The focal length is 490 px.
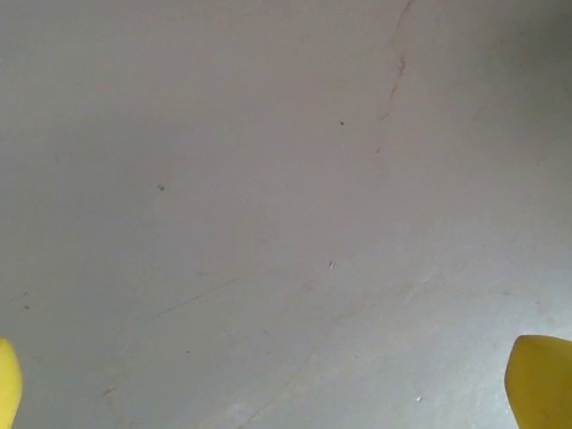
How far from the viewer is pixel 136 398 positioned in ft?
0.493

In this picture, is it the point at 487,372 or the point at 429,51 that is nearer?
the point at 429,51

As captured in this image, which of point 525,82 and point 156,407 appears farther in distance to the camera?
point 525,82

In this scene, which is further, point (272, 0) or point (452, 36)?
point (452, 36)

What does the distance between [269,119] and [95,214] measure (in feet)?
0.199

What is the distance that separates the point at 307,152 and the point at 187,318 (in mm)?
65

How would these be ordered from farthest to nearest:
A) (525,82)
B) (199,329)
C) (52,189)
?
(525,82) > (199,329) > (52,189)

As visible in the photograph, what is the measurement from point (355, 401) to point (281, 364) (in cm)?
3.3

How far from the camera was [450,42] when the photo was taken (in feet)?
0.563

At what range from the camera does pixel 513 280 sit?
0.194 meters

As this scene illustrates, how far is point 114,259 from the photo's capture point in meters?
0.143

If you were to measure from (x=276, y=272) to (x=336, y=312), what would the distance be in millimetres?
27

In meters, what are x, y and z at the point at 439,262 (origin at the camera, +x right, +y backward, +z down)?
(0.055, -0.181, 0.017)

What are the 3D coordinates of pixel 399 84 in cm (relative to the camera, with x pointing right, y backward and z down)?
(3.9, -16.7, -4.5)

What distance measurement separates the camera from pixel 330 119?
160 mm

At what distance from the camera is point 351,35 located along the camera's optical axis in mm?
159

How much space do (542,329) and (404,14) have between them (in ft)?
0.442

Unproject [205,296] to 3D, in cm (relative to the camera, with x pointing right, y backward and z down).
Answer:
(-2.5, -15.4, 2.6)

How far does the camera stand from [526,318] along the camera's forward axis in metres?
0.199

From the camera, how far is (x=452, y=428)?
0.193 meters

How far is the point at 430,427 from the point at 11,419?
149 mm

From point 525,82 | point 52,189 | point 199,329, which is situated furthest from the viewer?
point 525,82

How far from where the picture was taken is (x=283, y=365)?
0.166 meters
